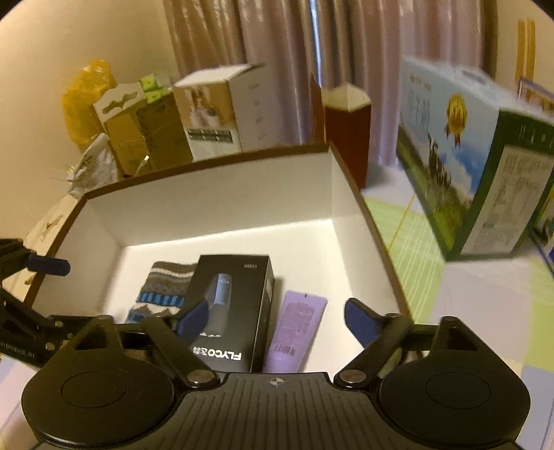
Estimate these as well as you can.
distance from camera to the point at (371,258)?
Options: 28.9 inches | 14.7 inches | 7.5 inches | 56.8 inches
7.5 inches
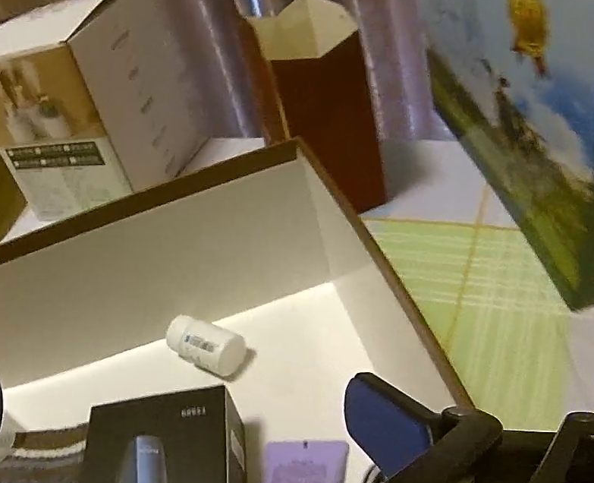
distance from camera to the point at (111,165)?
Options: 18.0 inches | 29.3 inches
18.0 inches
